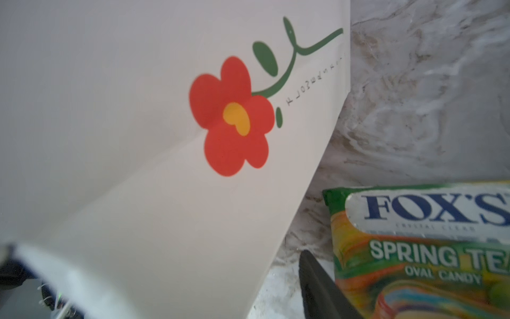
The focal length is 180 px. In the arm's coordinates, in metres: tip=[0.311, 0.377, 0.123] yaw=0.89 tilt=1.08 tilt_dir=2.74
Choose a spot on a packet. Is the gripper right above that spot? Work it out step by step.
Packet: pixel (422, 240)
Where the gripper would land: (297, 266)
Offset right in the image ≈ 0.093 m
Offset up in the image ≈ 0.011 m
Image right, in the arm's axes = (cos(yaw), sin(yaw)) = (cos(0.89), sin(0.89)) = (0.629, 0.777)
Image up, in the arm's axes = (-sin(yaw), cos(yaw)) = (-0.777, 0.629)
Move = offset right * image right + offset up * image up = 0.093 * (0.629, 0.777) + 0.011 * (-0.777, 0.629) = (0.050, 0.079) m
Goal = tip + move = (0.311, 0.377) + (0.050, 0.079) = (0.361, 0.456) m
Distance to move = sqrt(0.050^2 + 0.079^2) = 0.093 m
Lined up (within 0.02 m)? 0.093 >= 0.02, so no
